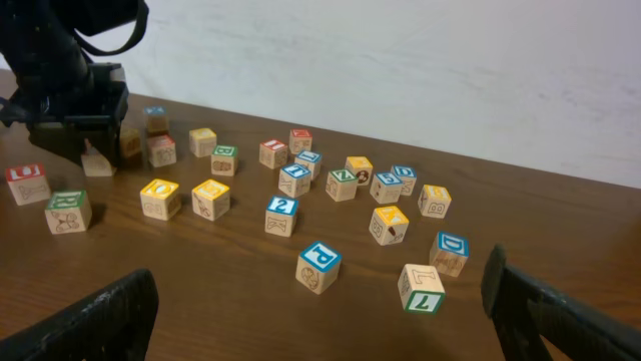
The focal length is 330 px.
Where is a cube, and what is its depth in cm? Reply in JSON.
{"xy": [27, 182], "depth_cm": 33.2}
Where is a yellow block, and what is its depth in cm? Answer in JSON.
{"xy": [210, 190], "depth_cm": 36.0}
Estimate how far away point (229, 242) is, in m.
0.34
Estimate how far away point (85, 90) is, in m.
0.33
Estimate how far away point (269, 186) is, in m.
0.44
